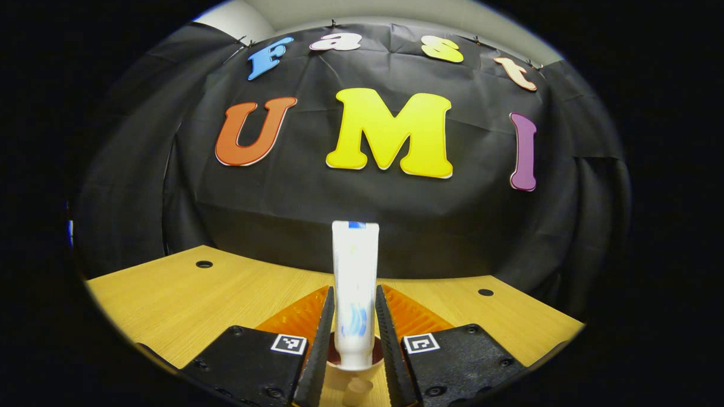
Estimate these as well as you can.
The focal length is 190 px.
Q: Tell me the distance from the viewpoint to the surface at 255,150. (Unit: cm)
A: 49.2
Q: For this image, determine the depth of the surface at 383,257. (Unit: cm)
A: 48.8
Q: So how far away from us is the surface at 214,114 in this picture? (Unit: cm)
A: 48.2
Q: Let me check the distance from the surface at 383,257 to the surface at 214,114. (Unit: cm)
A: 83.3
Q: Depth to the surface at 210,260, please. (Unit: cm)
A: 39.3
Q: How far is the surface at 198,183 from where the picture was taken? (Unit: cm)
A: 47.4
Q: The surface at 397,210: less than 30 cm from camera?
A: No.
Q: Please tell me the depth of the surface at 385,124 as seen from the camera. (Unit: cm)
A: 49.2
